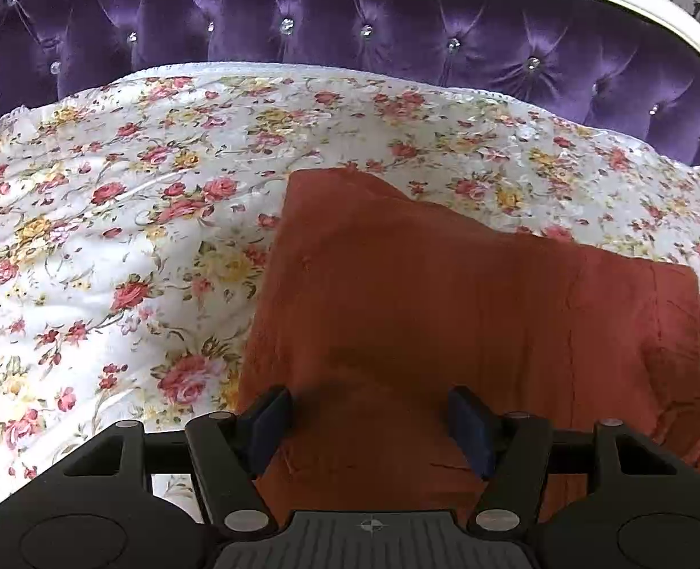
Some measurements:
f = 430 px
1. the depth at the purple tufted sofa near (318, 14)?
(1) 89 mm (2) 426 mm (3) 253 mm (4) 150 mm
2
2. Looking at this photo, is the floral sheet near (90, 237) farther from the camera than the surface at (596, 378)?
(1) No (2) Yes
2
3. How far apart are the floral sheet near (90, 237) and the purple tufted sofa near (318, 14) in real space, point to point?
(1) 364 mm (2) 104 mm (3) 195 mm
1
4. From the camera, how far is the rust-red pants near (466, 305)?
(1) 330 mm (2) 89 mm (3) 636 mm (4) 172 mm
4
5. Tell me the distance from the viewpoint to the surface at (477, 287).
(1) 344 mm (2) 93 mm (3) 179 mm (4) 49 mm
3
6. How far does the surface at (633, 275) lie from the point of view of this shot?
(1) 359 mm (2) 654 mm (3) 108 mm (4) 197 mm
4
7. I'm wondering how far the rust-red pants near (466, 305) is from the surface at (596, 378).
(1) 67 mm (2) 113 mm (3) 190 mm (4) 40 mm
1
